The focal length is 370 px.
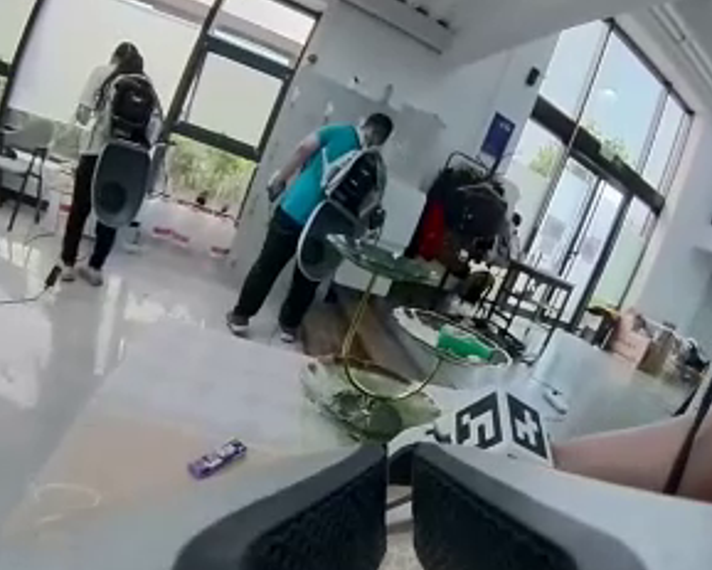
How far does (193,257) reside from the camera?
3222mm

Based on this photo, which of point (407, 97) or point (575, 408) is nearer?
point (575, 408)

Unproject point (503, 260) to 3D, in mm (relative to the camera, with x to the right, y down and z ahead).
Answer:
(1593, -261, 3821)

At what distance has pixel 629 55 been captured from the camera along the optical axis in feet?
12.829

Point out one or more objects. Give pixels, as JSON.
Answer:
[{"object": "windows", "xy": [213, 99]}]

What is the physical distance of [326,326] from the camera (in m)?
2.829

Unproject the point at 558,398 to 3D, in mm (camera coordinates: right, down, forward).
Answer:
(1422, 837, 2383)

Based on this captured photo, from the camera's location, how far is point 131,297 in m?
2.304

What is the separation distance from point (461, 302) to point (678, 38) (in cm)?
478.8

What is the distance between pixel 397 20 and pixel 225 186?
224.5cm

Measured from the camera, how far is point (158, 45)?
9.689ft

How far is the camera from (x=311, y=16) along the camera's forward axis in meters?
3.155

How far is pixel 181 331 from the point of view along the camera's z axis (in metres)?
0.663

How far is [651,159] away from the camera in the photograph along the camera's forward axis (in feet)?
14.734

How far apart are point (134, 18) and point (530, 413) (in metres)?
4.245

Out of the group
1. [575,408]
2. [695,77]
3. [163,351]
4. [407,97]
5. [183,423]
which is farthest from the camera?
[695,77]

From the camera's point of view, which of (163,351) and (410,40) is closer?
(163,351)

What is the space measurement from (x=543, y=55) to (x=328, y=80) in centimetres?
259.9
